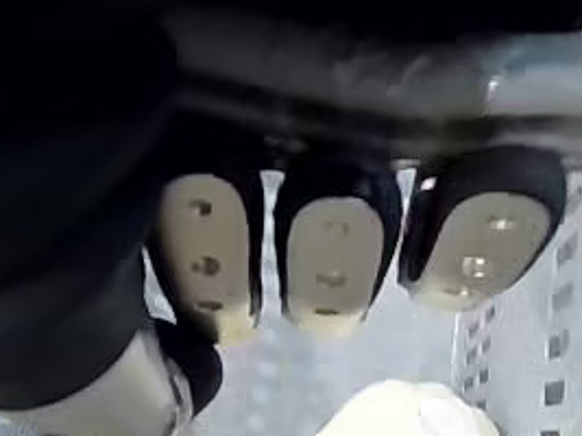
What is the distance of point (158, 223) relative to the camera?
87 mm

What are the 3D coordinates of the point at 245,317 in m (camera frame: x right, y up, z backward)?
(-0.007, -0.016, -0.103)

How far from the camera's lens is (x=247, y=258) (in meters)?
0.09

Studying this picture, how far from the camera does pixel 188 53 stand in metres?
0.07

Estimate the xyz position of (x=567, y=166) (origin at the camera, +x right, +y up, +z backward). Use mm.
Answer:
(33, 5, -84)

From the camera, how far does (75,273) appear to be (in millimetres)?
64

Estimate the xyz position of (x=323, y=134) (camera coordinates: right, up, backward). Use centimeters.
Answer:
(0.4, 0.9, -7.9)

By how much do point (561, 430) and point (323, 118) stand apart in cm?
13.8

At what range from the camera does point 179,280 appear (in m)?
0.10

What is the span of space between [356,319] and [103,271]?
0.05m

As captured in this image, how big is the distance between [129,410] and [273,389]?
29.0cm

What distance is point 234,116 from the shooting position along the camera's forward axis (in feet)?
0.25

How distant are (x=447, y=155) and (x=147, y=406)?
5.1 cm

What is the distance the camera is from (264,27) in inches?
2.74

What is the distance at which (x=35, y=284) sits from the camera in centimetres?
6.2

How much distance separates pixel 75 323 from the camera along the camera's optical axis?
6.9 cm
